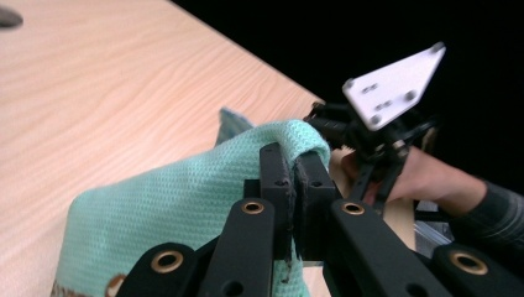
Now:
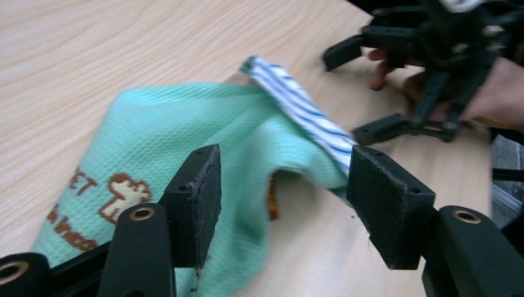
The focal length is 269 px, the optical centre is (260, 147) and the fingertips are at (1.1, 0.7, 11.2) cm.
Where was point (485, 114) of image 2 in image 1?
[404, 195]
